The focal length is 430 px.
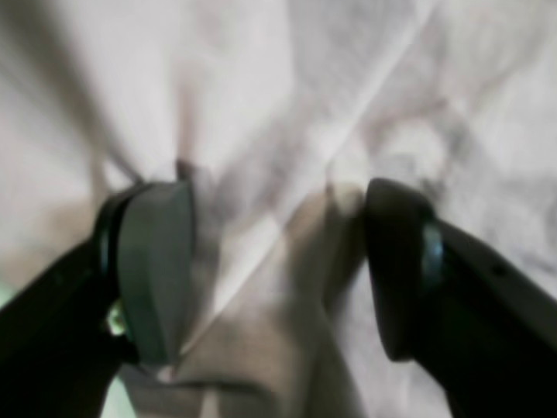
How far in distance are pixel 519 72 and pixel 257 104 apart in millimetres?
70

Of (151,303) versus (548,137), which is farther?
(548,137)

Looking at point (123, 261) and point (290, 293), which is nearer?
point (123, 261)

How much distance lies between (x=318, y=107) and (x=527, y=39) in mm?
59

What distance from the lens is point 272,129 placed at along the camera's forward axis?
10.9cm

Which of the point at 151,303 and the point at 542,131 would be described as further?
the point at 542,131

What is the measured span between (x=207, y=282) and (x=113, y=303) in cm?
2.9

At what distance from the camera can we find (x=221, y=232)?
109 millimetres

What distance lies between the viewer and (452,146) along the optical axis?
0.113 m

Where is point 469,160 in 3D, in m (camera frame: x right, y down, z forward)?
(0.050, -0.012, 0.113)

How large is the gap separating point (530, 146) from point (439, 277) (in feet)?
0.190

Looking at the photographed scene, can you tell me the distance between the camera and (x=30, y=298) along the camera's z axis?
70 mm

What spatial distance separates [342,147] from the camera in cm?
11.1

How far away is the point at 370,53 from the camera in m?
0.111

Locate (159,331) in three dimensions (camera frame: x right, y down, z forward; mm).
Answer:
(-24, 24, 83)

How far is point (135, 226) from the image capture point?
0.082 m

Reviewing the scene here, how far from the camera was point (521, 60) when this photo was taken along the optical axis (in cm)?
11.5

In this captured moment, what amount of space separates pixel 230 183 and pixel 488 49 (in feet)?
0.251

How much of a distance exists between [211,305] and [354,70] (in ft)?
0.232

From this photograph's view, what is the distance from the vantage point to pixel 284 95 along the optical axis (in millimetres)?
109

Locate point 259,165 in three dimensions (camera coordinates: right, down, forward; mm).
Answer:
(-5, -11, 109)
